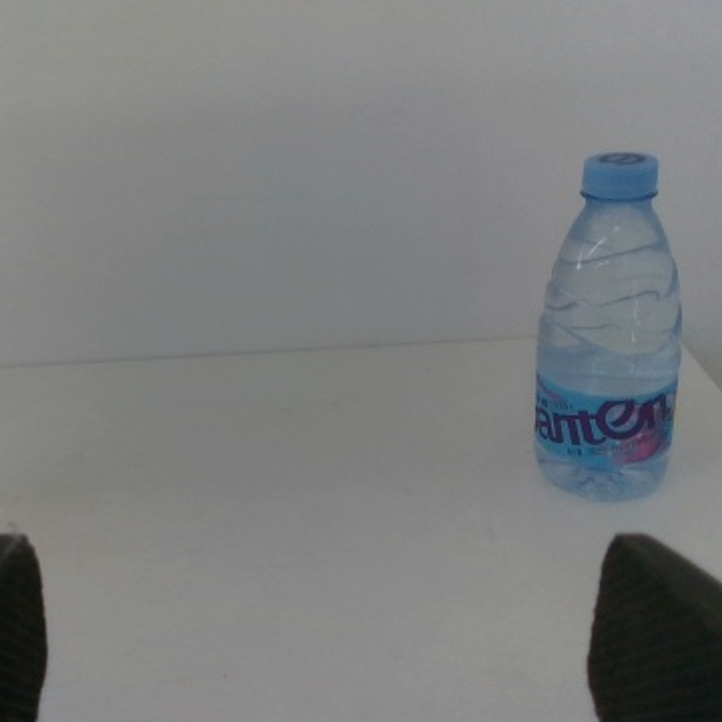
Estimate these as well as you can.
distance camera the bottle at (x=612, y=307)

around 16.3 inches

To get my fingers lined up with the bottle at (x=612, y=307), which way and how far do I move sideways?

right 5.9 inches

